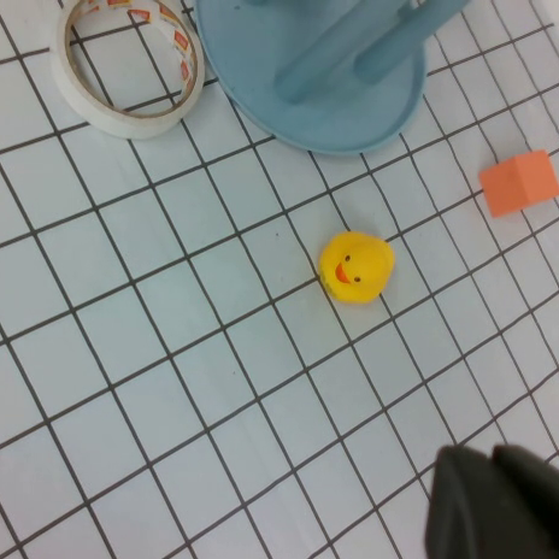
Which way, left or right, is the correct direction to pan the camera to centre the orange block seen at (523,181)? Right.
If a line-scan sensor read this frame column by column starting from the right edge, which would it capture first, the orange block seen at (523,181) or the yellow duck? The orange block.
